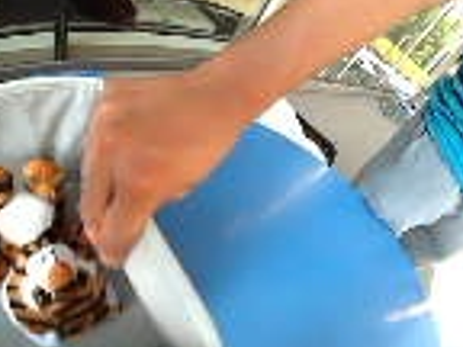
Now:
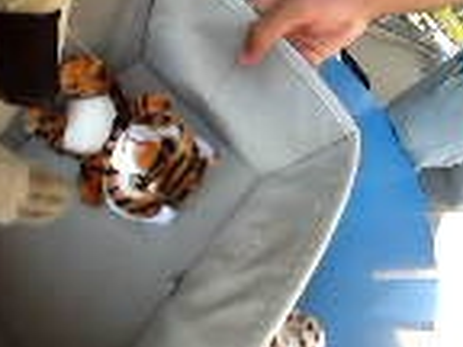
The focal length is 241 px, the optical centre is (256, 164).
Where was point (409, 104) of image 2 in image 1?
[378, 174]
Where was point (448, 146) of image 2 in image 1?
[424, 207]
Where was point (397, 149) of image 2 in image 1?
[372, 219]
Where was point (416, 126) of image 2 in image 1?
[389, 195]
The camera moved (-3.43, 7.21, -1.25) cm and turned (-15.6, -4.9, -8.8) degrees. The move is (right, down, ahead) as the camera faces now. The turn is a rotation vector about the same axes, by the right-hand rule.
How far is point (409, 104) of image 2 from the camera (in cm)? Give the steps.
Match in image 1: (378, 174)
Lens distortion: too large to triangulate
Estimated depth ~ 49.0 cm
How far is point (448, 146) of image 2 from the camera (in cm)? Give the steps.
Match in image 1: (424, 207)
Lens distortion: too large to triangulate
Estimated depth ~ 44.4 cm
